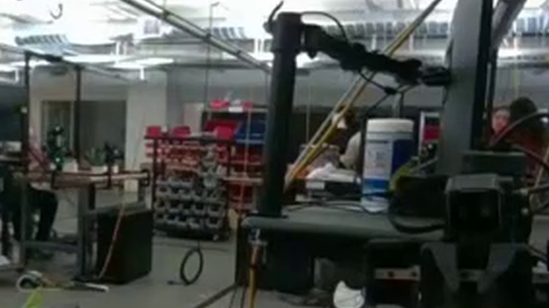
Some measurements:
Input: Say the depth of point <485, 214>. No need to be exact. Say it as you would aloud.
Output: Fifty-six centimetres.
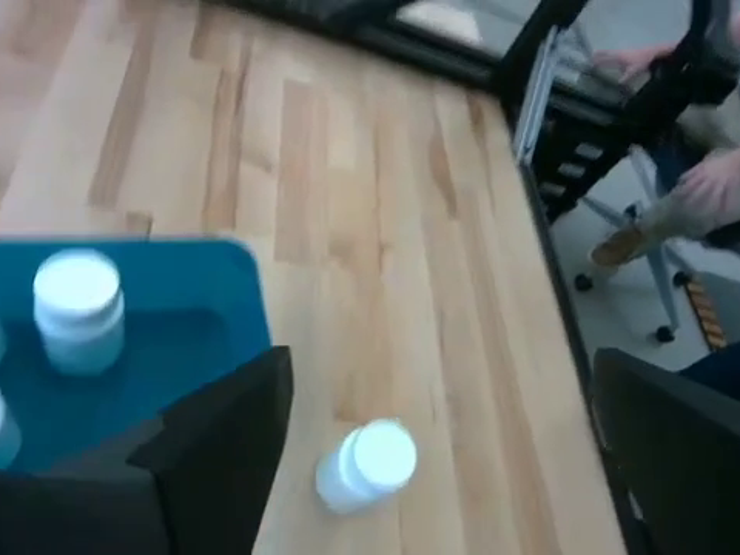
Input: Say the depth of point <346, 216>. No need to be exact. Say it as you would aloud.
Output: Forty-four centimetres.
